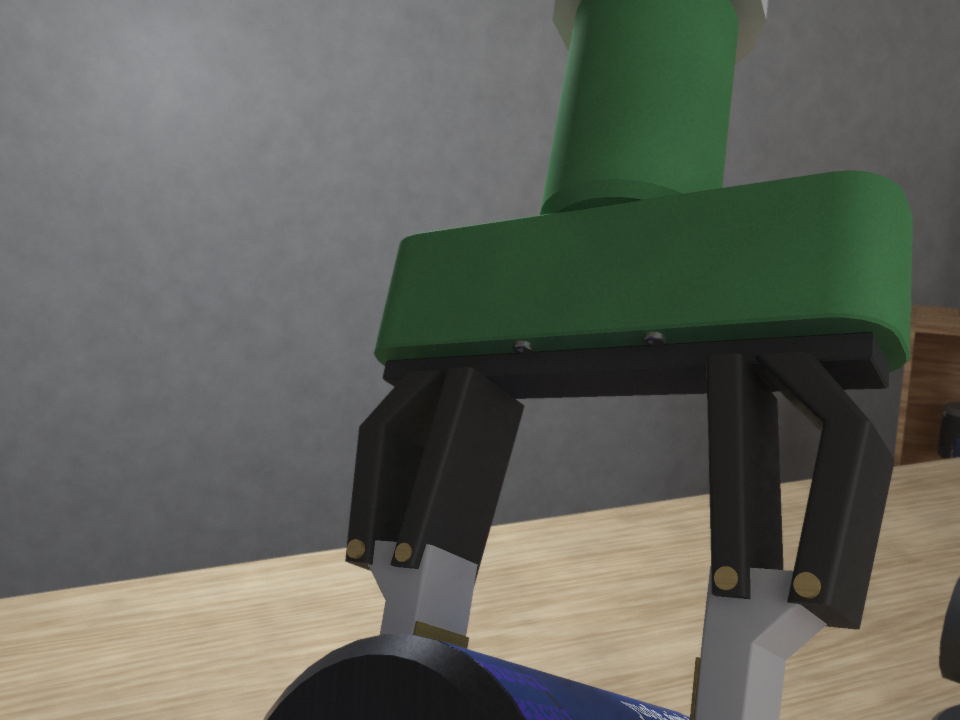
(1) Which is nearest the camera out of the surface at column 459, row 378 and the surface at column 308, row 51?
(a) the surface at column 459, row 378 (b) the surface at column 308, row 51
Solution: (a)
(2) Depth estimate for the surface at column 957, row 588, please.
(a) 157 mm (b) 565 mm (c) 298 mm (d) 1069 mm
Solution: (b)
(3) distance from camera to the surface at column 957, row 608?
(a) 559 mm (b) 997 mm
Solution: (a)
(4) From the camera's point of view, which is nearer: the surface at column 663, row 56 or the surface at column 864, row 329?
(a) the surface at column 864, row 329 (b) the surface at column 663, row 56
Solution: (a)
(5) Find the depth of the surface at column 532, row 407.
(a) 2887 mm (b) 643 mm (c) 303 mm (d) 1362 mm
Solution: (a)
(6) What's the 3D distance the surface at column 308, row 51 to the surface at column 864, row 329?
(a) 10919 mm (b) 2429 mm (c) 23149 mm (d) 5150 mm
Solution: (b)
